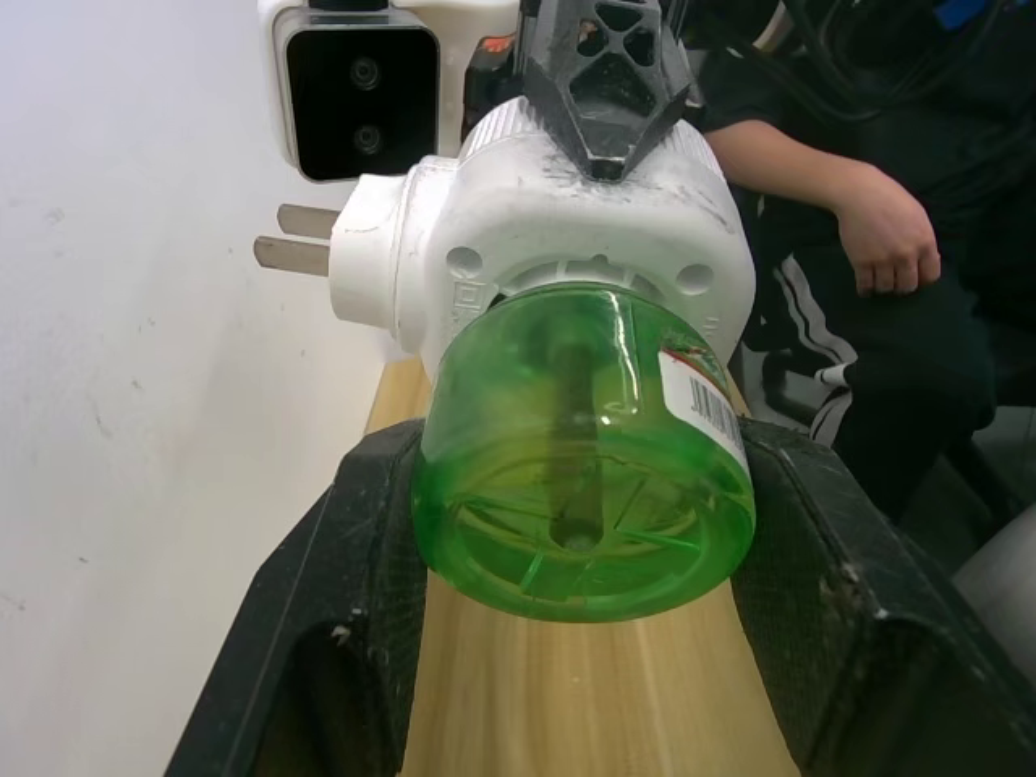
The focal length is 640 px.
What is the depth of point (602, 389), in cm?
7.4
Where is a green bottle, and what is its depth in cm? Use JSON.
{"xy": [585, 486], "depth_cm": 7.4}
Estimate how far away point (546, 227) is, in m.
0.091
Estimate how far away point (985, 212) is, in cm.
81.8
